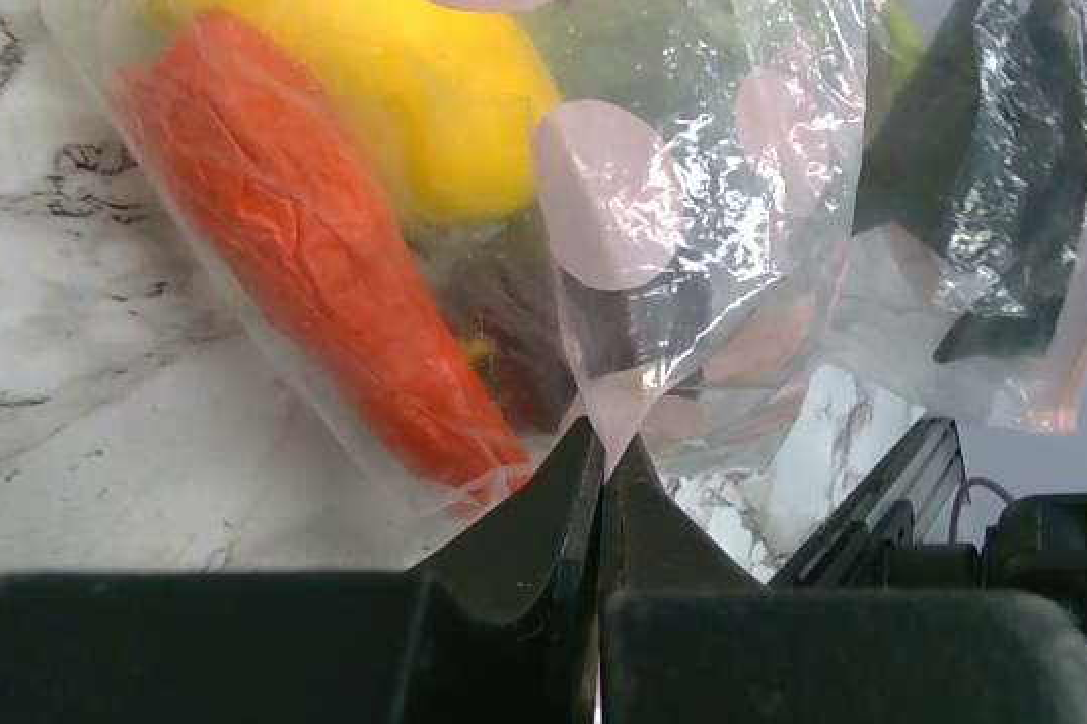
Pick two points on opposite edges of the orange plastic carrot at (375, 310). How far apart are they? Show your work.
Physical size ≈ 10.6 cm
Edge pixels: (171, 47), (498, 468)
Size in the image = √((498 − 171)² + (468 − 47)²) = 533 px
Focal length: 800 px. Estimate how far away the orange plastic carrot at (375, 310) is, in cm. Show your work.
Depth = focal length × physical size / size in the image = 800 × 10.6 / 533 = 15.9 cm
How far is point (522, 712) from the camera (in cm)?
5.4
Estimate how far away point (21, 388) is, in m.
0.146
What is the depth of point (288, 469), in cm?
18.9
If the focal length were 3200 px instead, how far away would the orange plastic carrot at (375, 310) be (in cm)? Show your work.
Depth = focal length × physical size / size in the image = 3200 × 10.6 / 533 = 63.6 cm
